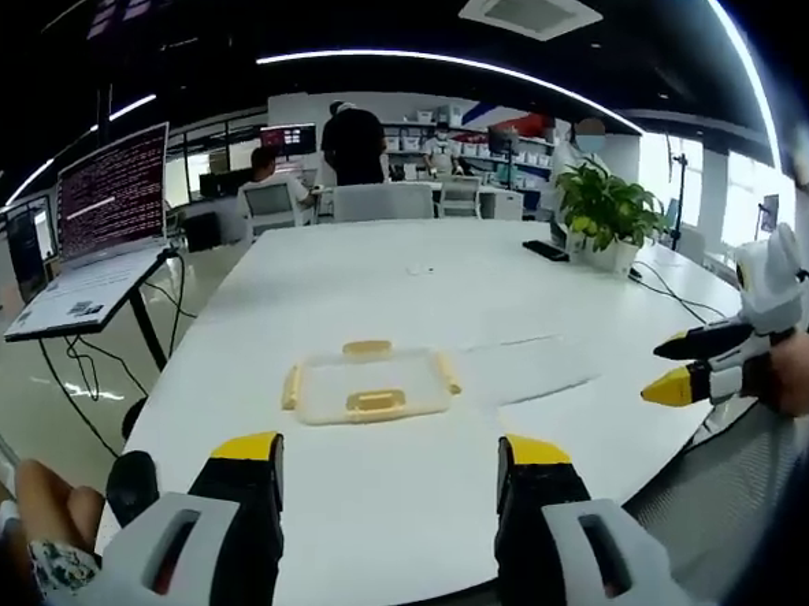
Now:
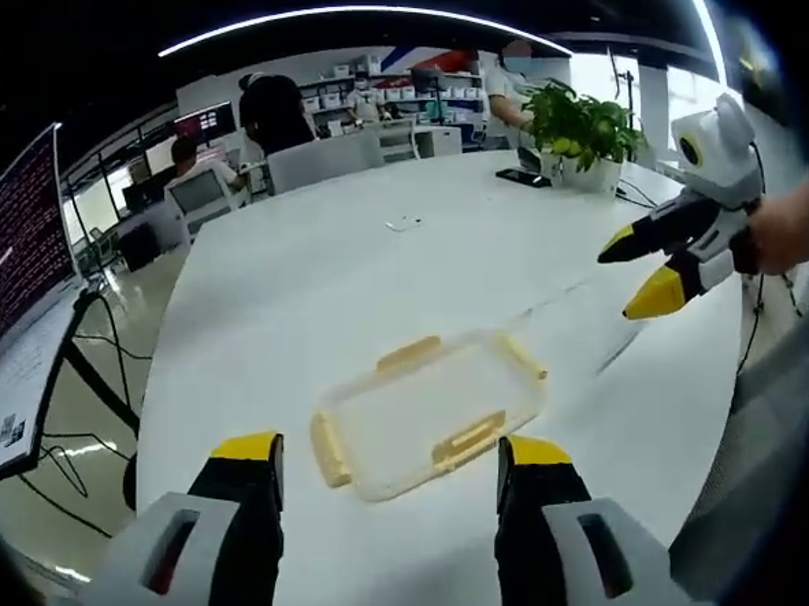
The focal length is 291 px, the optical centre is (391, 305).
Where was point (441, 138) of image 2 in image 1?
[504, 202]
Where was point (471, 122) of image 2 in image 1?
[539, 190]
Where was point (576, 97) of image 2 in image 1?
[607, 179]
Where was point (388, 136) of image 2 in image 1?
[455, 190]
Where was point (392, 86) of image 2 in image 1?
[469, 141]
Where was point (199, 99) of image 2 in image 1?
[287, 111]
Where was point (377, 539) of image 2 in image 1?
[293, 446]
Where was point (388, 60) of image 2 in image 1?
[469, 115]
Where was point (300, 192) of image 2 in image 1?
[354, 225]
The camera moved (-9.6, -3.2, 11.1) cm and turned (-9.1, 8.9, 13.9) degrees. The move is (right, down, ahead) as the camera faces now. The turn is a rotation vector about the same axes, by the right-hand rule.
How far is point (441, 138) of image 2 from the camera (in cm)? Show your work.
Match in image 1: (504, 202)
Lens distortion: too large to triangulate
Depth ≈ 290.5 cm
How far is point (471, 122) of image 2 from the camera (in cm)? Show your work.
Match in image 1: (539, 190)
Lens distortion: too large to triangulate
Depth ≈ 439.8 cm
